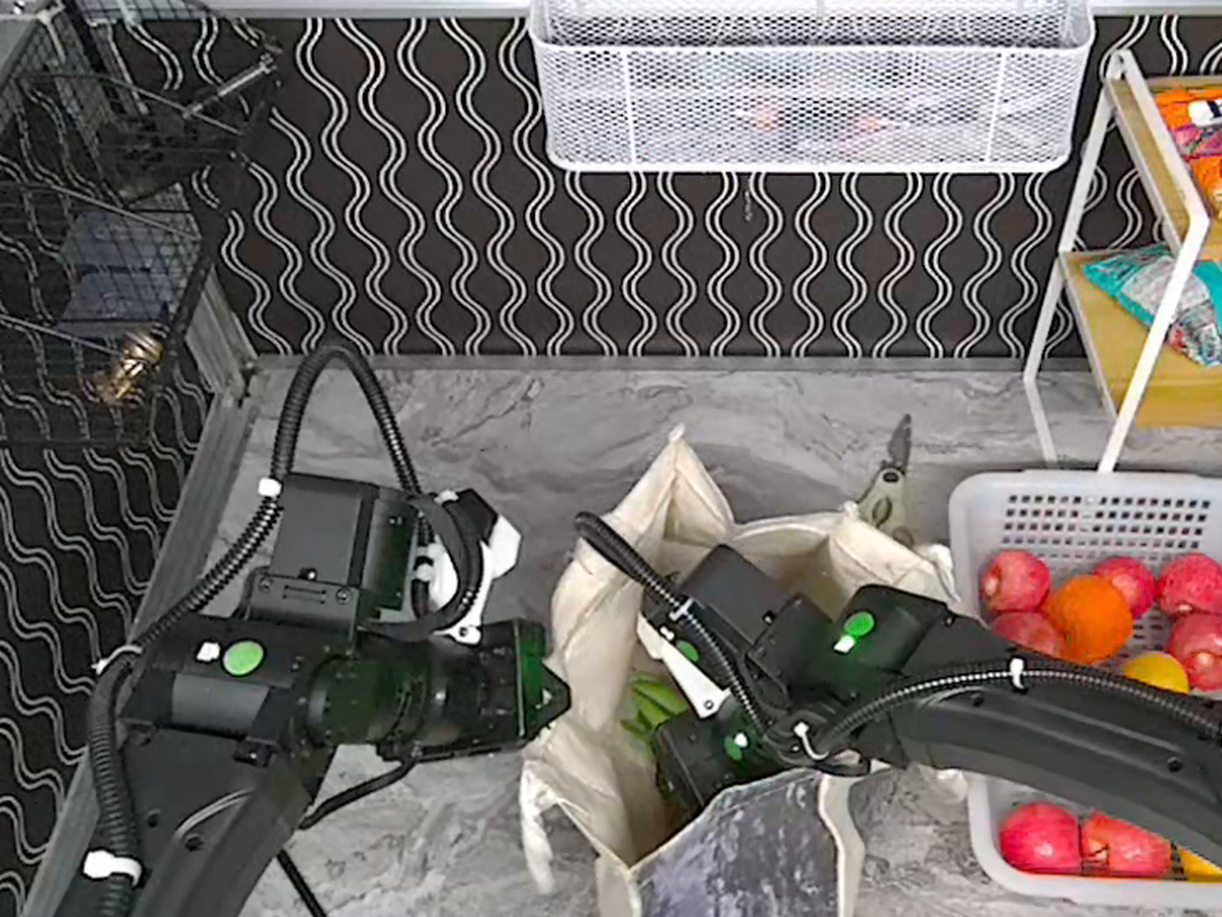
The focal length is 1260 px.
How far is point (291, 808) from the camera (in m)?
0.509
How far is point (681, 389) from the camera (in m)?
1.214
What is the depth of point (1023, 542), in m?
1.041
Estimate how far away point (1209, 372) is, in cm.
100.1
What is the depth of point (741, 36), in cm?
60.5
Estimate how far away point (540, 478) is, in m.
1.155
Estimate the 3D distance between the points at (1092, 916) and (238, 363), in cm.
93.6
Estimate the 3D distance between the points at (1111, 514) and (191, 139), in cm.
76.2
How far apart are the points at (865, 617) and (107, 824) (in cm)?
34.2
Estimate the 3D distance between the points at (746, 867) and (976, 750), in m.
0.217
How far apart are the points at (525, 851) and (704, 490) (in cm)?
24.8
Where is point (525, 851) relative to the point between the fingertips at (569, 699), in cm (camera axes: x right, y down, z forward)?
-1.8, 7.9, -4.4
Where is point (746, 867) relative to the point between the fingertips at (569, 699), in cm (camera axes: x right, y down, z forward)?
10.7, 9.3, -2.7
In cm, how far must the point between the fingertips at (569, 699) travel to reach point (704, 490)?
15.9
